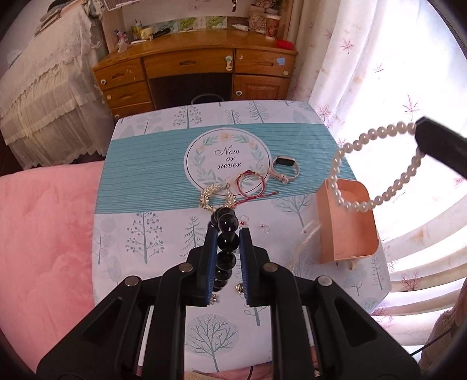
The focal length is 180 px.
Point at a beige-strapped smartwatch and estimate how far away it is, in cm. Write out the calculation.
Location: (281, 160)
Edge pixels: (273, 161), (297, 176)
Size in pixels = √((297 − 273)² + (176 − 161)²) = 28 px
Actual size ≈ 6.7 cm
Distance = focal length × actual size / size in pixels = 180 × 6.7 / 28 = 43.1 cm
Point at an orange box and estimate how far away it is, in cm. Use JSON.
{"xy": [349, 235], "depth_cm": 31.8}
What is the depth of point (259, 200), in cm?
36.3
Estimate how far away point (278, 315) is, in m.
0.05
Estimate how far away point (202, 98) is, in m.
1.00
